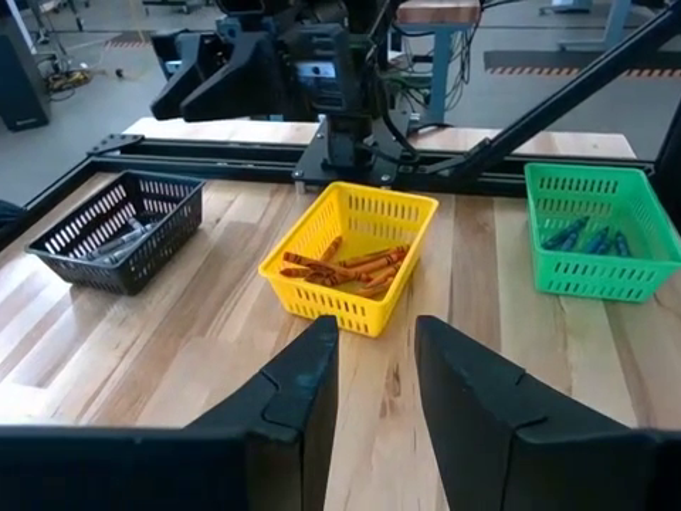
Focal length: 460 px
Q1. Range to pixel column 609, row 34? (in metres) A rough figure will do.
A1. 3.72 metres.

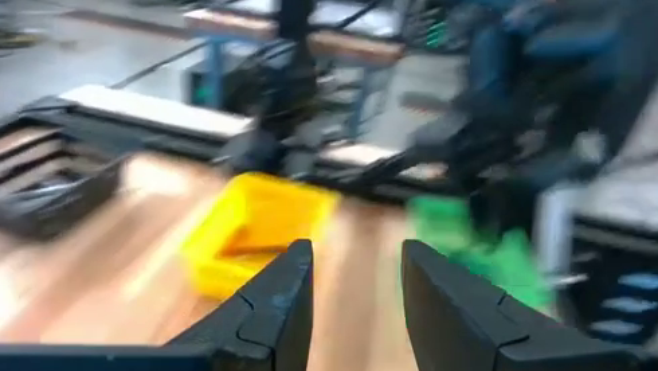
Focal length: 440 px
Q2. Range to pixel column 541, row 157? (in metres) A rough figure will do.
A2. 0.37 metres.

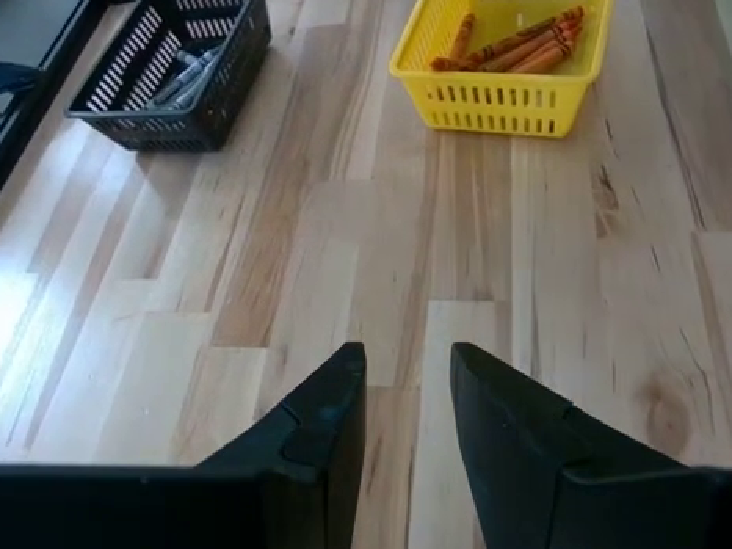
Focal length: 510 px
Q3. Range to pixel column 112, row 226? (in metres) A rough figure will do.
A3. 0.37 metres.

